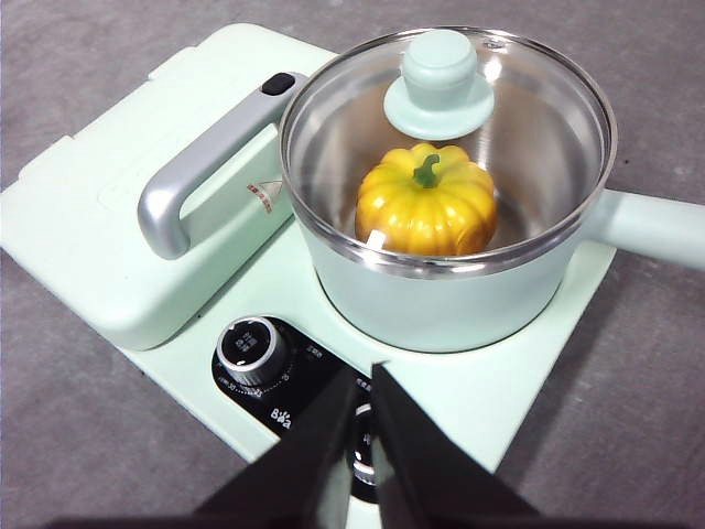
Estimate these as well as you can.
lid position in the image - <446, 132>
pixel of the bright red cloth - no bright red cloth visible
point <184, 262>/point <46, 115> closer to camera - point <184, 262>
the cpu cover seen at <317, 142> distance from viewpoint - not in view
distance from camera to the control knobs seen at <250, 351> - 262 millimeters
